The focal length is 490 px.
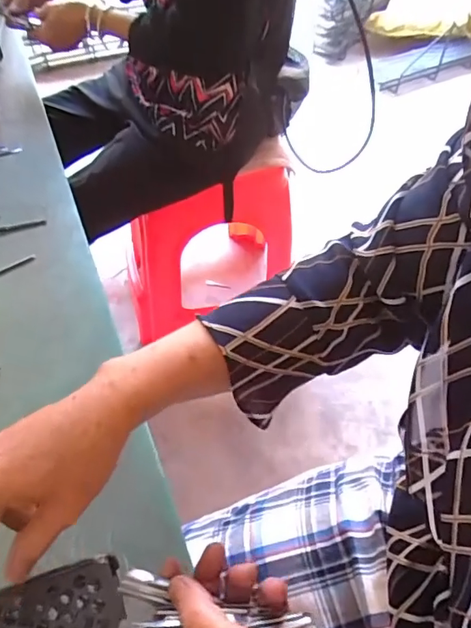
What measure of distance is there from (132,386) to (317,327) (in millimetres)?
128

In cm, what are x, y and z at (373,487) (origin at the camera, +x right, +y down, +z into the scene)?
(12.0, 15.2, 44.0)

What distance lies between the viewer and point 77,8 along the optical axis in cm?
78.6

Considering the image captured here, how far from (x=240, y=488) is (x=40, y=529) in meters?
0.79

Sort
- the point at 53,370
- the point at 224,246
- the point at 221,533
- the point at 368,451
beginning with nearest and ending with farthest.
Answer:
1. the point at 221,533
2. the point at 53,370
3. the point at 368,451
4. the point at 224,246

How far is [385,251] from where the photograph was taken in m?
0.32

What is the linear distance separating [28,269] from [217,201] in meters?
0.43

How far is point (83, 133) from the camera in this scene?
1.04 meters

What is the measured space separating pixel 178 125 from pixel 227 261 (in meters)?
0.68

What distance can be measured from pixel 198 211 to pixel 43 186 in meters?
0.31

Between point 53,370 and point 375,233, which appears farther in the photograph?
point 53,370

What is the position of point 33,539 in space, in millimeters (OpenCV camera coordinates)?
(-121, 134, 288)

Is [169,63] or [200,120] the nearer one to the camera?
[200,120]

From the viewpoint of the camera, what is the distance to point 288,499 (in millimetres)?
462

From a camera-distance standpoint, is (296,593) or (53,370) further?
(53,370)

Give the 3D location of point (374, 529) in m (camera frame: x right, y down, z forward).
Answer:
(0.112, 0.176, 0.410)

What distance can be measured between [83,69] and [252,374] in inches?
90.39

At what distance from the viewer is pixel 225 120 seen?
31.69 inches

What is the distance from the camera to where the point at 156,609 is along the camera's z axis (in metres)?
0.28

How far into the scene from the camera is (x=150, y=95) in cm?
87.0

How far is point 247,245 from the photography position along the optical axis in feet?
4.92

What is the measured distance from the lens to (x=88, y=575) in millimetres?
317

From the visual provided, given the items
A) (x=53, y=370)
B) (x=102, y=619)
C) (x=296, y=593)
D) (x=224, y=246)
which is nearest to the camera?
(x=102, y=619)
